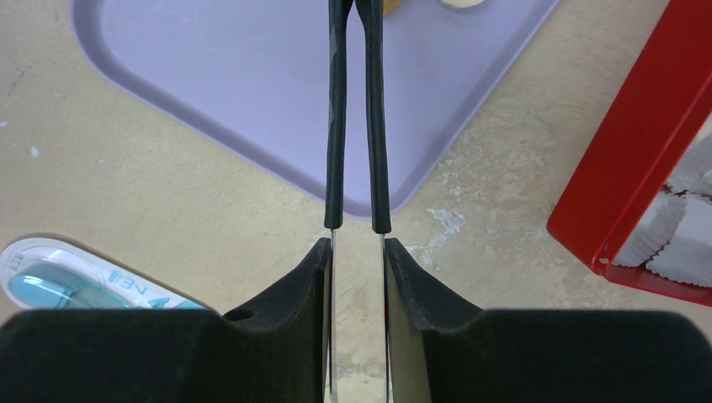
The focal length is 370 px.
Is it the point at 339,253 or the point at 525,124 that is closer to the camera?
the point at 525,124

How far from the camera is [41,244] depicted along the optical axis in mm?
249

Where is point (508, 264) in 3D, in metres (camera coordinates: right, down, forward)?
(0.119, 0.046, 0.297)

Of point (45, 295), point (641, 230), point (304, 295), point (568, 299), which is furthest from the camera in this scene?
point (568, 299)

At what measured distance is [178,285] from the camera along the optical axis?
275 millimetres

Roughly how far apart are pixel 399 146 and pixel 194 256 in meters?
0.168

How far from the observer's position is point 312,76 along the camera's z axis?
0.730 feet

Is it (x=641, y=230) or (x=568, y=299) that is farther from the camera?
(x=568, y=299)

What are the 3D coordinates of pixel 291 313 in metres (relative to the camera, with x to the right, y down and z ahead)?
(-0.014, 0.021, 0.073)

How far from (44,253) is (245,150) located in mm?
162

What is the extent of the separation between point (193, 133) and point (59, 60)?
80mm

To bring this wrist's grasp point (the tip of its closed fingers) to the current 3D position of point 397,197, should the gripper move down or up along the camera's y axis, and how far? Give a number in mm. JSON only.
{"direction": "up", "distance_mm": 22}

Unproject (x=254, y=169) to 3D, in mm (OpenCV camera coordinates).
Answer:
(-72, -26, 245)

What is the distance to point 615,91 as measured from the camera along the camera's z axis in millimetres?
247

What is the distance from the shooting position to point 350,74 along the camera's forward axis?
0.224 meters

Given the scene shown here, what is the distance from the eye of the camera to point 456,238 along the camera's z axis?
0.925 feet

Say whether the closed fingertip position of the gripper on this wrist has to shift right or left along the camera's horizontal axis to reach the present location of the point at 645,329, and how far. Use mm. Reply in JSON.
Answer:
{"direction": "right", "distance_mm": 28}

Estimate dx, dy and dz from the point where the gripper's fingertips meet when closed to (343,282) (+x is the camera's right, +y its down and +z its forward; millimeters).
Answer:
(-13, 44, 139)

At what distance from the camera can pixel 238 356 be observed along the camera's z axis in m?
0.045

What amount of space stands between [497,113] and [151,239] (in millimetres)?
257

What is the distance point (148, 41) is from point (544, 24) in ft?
0.779

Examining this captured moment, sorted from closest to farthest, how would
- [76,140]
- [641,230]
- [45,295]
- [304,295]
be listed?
[304,295]
[76,140]
[45,295]
[641,230]

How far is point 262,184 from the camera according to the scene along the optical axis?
0.250 metres

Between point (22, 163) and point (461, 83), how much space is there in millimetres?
283

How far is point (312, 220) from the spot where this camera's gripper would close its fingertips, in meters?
0.119

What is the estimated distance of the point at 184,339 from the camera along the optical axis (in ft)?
0.109
